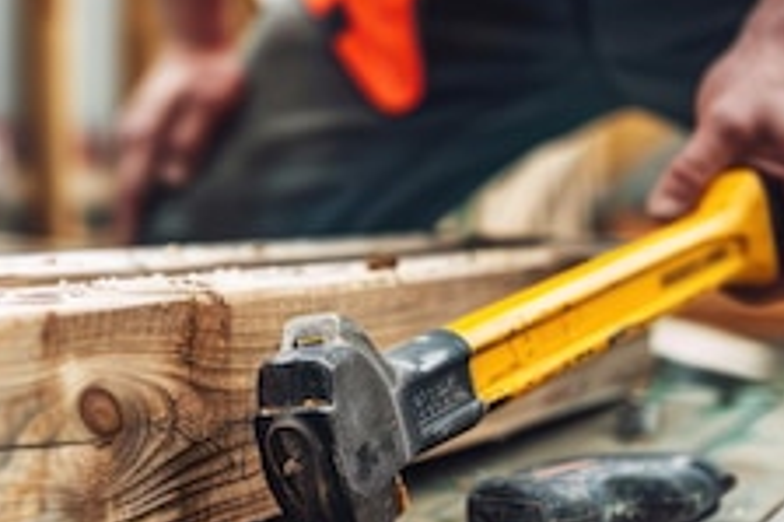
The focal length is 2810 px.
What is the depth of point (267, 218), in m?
2.147
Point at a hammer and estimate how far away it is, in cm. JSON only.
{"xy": [470, 373], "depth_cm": 127.0}
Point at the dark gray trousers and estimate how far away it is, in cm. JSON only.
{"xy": [645, 47], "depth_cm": 196.5}
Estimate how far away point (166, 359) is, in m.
1.222
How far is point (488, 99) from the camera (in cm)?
207.0
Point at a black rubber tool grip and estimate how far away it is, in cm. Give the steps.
Position in the image: (593, 499)
Edge pixels: (467, 520), (733, 481)
Span in the image = sqrt((733 - 467)^2 + (520 - 481)^2) = 269 px
Real span ≈ 12.6 cm
Distance = focal length * real span / span in the image = 2810 * 12.6 / 269 = 131.6 cm
